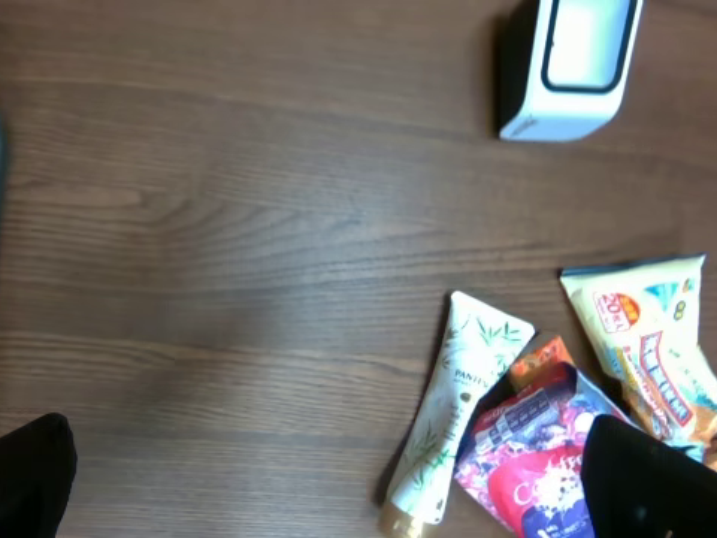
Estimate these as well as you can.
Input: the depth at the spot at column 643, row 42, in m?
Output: 0.503
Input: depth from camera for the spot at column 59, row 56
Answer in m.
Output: 0.376
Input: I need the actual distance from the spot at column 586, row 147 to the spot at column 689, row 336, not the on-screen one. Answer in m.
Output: 0.207
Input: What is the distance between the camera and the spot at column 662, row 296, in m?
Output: 0.458
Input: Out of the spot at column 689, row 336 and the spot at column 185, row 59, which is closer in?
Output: spot at column 185, row 59
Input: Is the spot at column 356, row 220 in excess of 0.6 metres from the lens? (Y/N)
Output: N
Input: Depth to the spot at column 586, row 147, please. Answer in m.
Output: 0.487
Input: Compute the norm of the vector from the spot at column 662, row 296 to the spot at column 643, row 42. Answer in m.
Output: 0.255
